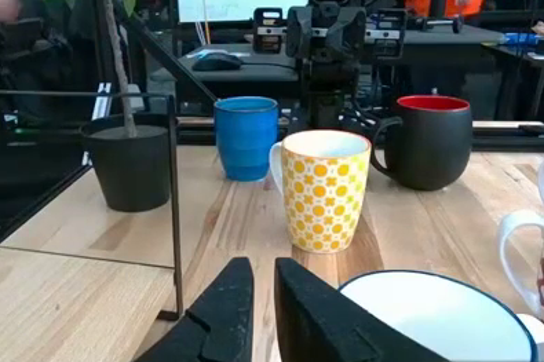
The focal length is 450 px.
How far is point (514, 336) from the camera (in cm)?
19.1
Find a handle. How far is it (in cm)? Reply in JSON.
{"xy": [524, 218], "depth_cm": 31.2}
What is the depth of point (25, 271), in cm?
36.0
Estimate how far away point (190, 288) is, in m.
0.40
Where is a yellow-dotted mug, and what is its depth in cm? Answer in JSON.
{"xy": [318, 163], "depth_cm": 39.9}
